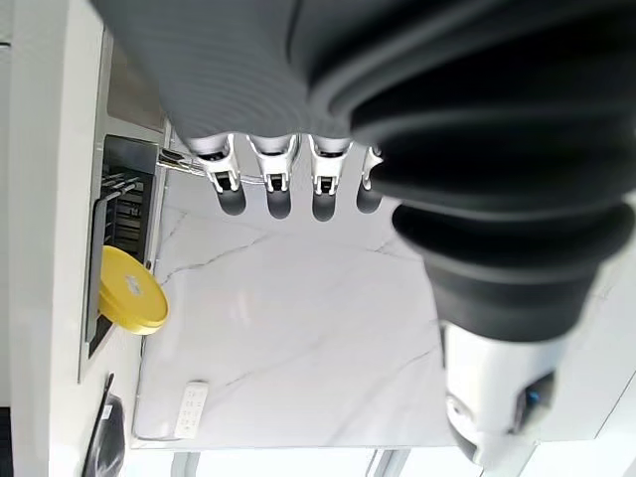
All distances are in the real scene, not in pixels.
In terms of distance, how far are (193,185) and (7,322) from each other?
22.14 inches

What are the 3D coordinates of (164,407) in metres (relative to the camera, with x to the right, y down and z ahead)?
(-0.504, 0.472, 0.976)

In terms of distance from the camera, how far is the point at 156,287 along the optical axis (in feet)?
1.966

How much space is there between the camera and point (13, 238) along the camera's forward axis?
0.866 ft

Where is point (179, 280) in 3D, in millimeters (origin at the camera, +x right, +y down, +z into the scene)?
(-405, 64, 862)

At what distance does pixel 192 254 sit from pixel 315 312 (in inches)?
16.25

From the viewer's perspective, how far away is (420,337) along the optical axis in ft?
3.719

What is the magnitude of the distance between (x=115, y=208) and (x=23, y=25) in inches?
17.47

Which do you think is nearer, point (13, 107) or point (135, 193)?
point (13, 107)

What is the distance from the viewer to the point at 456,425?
0.129m

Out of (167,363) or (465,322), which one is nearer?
(465,322)

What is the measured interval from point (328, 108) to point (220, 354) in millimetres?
1012

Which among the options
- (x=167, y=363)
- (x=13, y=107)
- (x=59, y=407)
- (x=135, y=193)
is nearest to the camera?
(x=13, y=107)

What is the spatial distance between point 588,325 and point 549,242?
139.7cm

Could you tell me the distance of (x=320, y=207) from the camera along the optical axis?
180 mm

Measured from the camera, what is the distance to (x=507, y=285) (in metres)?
0.070

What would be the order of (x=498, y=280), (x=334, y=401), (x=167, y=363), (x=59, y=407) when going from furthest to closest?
(x=334, y=401) > (x=167, y=363) > (x=59, y=407) > (x=498, y=280)

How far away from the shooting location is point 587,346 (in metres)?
1.142

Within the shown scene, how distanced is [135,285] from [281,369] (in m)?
0.635

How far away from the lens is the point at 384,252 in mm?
993

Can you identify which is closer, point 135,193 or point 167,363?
point 135,193

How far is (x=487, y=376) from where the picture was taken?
3.97 inches

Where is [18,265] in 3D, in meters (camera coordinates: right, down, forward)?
(-0.270, 0.007, 0.271)
